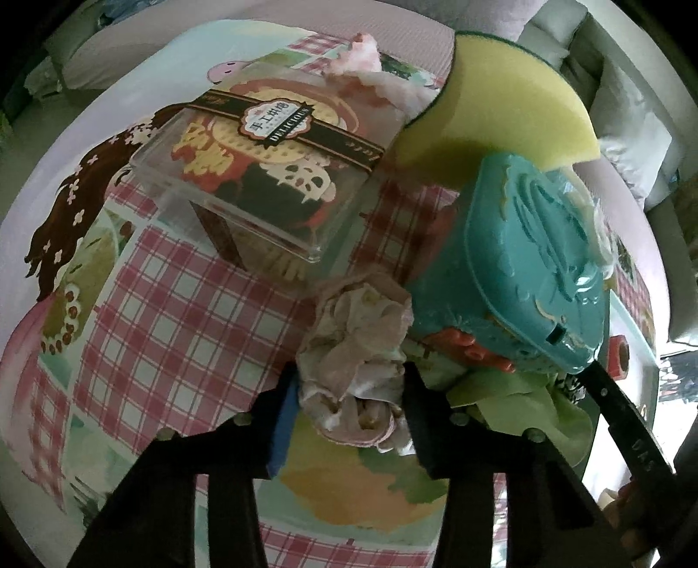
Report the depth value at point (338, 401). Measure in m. 0.100
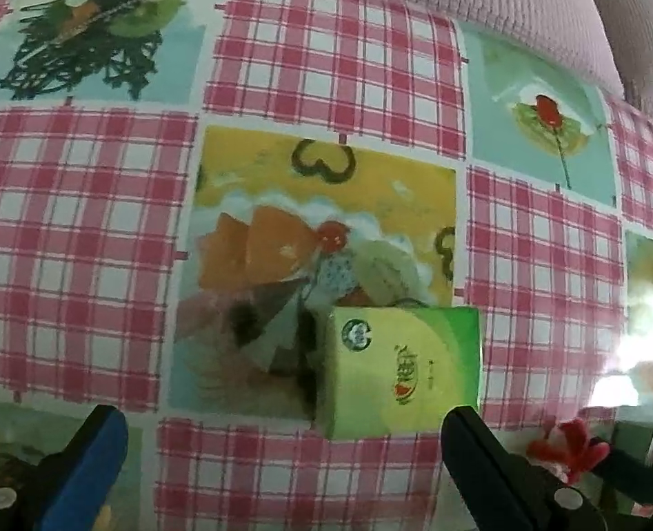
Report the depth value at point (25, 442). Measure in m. 0.130
